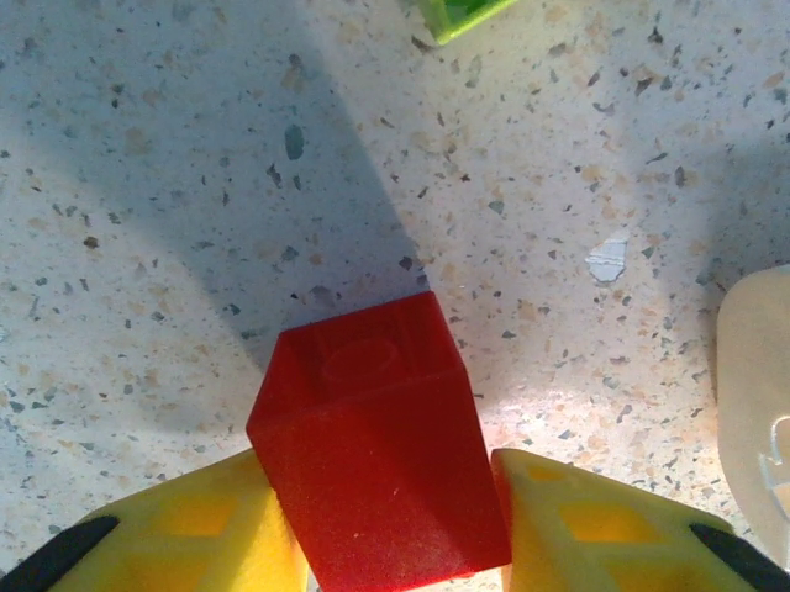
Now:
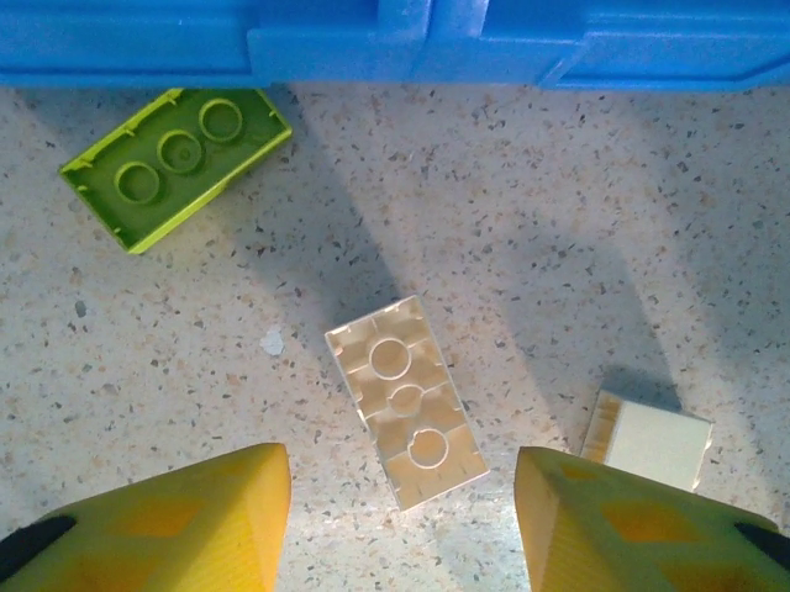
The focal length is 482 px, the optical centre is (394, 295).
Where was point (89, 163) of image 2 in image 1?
out of view
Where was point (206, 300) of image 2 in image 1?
[521, 164]
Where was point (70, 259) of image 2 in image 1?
[289, 35]
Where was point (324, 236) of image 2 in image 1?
[766, 73]
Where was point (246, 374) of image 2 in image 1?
[549, 304]
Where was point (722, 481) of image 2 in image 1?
out of view
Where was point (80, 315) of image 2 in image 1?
[293, 154]
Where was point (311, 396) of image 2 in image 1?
[637, 354]
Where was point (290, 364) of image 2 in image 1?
[623, 299]
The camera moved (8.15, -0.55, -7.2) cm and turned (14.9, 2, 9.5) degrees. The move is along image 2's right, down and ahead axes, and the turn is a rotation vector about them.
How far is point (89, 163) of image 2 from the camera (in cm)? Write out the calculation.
Same point in image 1: out of view, so can't triangulate
Depth by eye ≈ 14.4 cm
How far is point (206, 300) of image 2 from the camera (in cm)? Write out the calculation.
Same point in image 1: (521, 164)
Lens distortion: small
Corrected for the turn = (521, 164) rotated by (-14.9, -2, -9.5) degrees = (486, 276)
Parallax in x = 486 − 206 = 280 px
Pixels from centre = 486 − 394 = 92 px
Depth = (focal length × move right − pixels from centre × move ahead) ÷ parallax = (482 × 8.15 − 92 × (-7.2)) ÷ 280 = (3928.3 − (-662.4)) ÷ 280 = 4590.7 ÷ 280 = 16.4 cm
